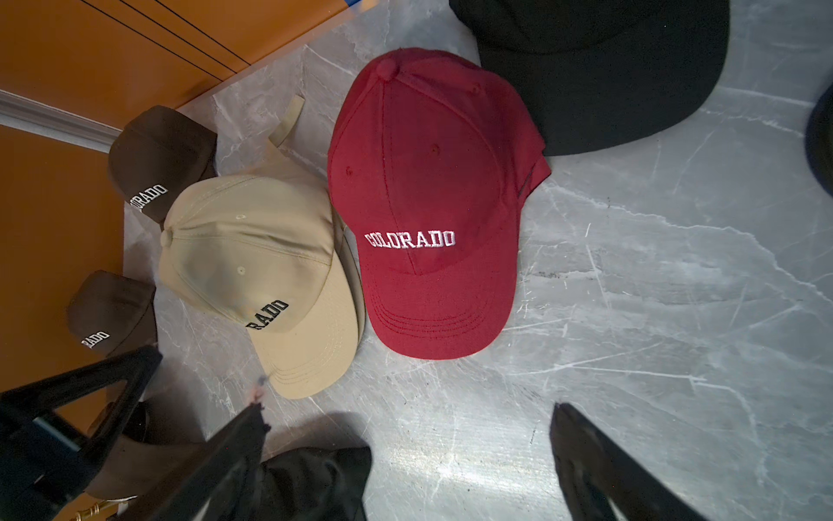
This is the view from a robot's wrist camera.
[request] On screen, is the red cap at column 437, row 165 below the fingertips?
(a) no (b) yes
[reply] a
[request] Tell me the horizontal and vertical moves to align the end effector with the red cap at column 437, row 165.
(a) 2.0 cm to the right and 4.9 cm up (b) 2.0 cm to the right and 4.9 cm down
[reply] a
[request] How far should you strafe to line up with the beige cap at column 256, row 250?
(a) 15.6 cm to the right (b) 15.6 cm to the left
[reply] b
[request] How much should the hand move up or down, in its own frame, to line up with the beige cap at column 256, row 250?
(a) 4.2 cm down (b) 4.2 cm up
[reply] a
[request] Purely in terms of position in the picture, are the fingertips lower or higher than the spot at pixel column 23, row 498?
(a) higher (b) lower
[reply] a
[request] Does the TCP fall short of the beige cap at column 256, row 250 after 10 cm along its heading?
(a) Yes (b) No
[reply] a
